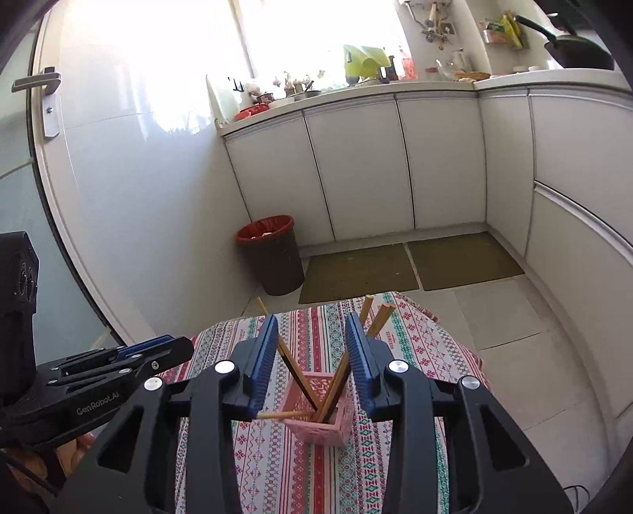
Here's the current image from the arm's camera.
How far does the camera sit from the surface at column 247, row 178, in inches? 43 in
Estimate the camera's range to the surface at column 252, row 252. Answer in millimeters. 981 mm
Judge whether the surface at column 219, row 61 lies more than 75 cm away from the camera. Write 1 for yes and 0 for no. 1
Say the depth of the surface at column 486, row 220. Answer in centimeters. 101 cm
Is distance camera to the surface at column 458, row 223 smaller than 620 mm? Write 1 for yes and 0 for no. 0
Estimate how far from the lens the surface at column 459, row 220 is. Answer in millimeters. 1044 mm
